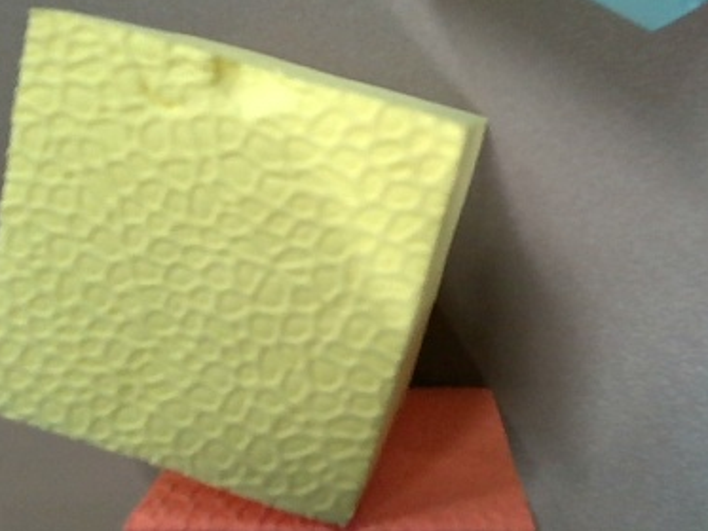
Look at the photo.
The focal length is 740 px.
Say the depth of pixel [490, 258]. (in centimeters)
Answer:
15.4 cm
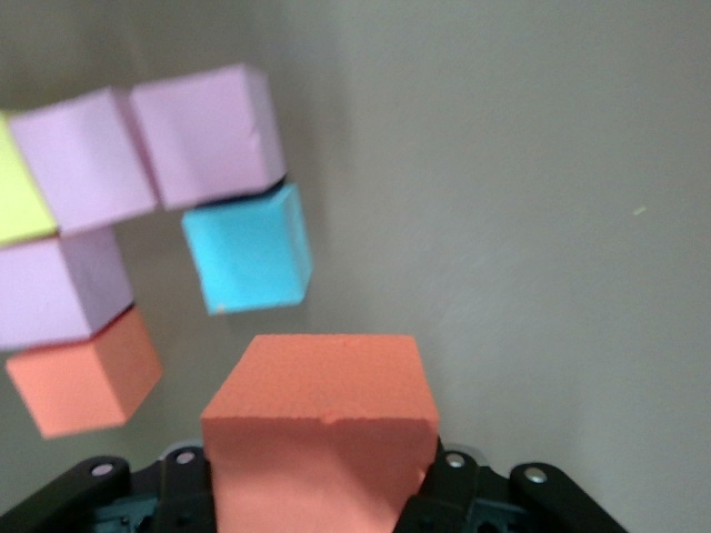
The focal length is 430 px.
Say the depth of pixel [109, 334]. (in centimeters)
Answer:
28.5 cm
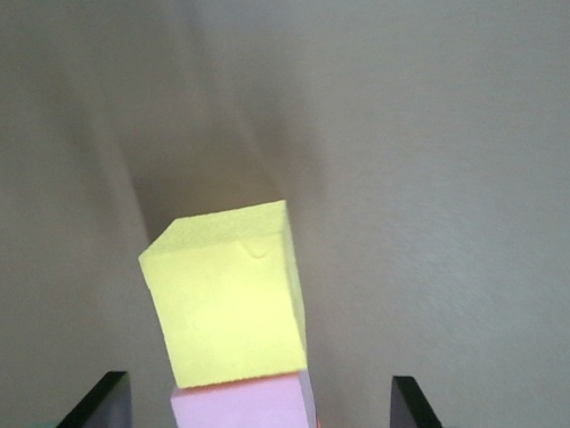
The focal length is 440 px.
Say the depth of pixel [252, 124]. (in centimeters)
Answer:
21.8 cm
